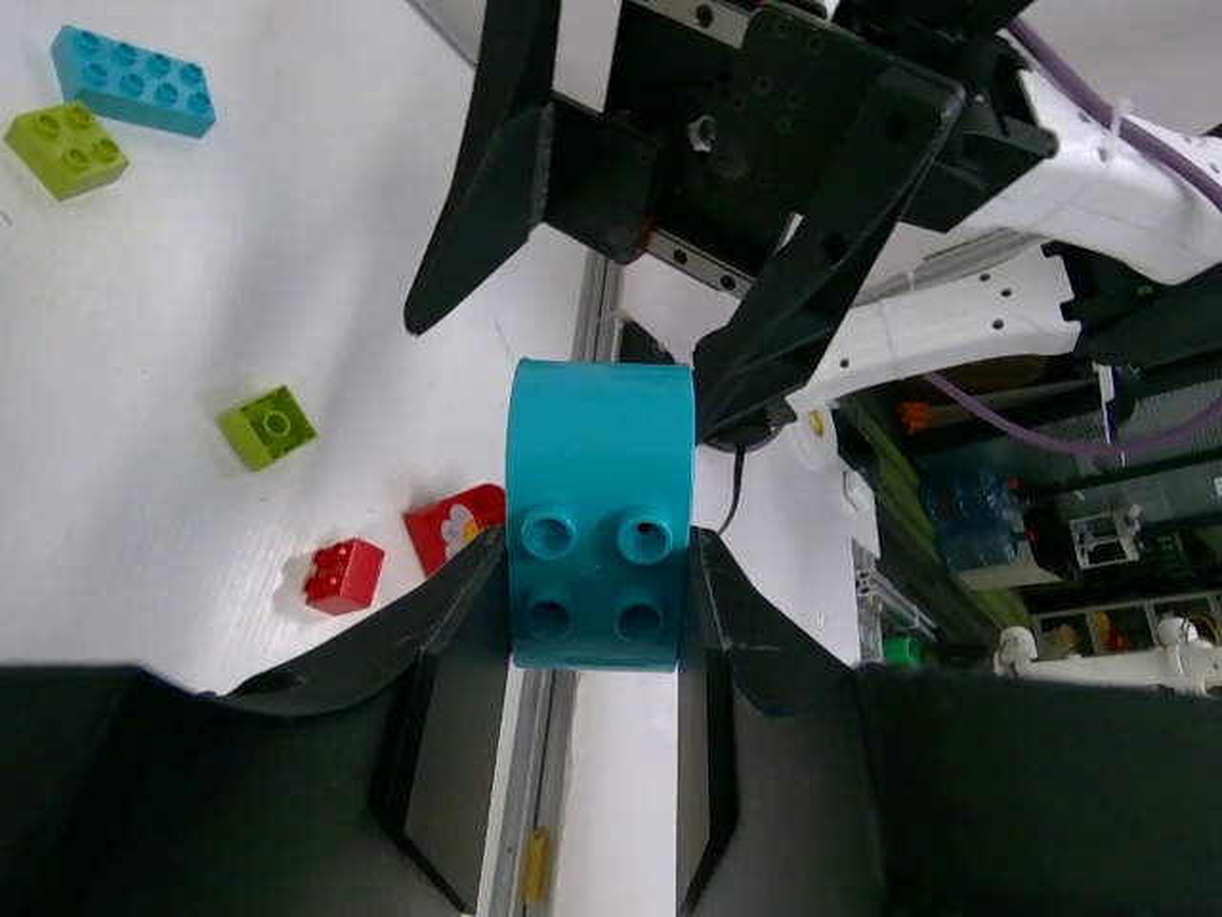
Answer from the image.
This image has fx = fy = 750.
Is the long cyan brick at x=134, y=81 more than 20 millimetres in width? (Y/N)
Y.
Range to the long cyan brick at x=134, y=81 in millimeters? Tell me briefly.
Maybe 362 millimetres.
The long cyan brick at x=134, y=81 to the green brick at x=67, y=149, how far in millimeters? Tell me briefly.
About 60 millimetres, straight-line.
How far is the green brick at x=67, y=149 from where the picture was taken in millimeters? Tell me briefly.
Depth: 327 millimetres.
